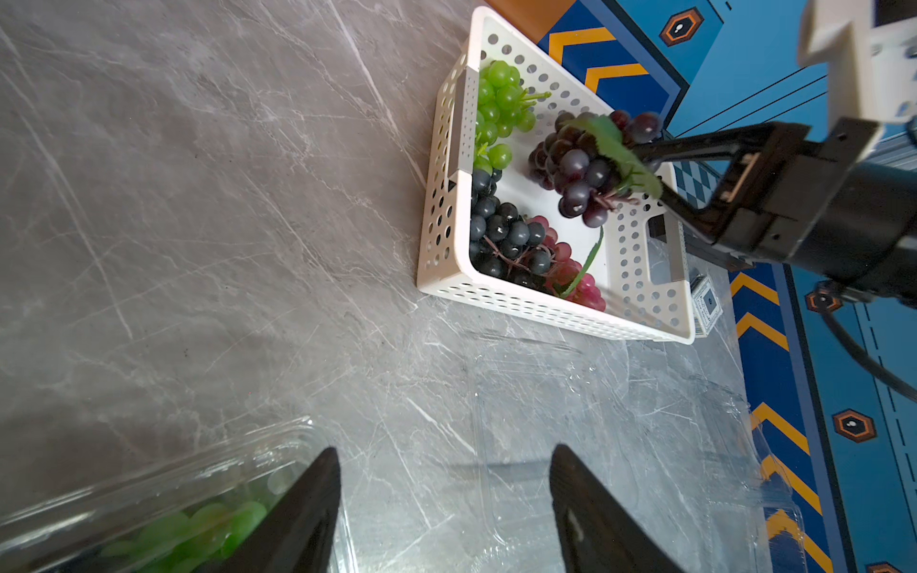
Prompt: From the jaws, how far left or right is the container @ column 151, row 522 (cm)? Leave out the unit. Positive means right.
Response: -14.7

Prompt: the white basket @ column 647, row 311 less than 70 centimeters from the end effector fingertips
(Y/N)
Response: Y

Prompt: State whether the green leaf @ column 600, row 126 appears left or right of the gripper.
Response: right

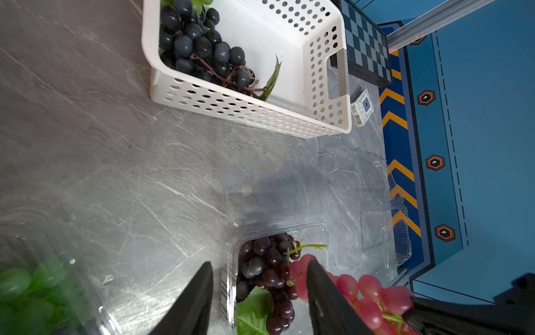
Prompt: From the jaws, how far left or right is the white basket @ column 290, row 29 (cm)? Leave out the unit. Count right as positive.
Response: 5.6

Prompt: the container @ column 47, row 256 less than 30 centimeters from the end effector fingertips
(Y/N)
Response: Y

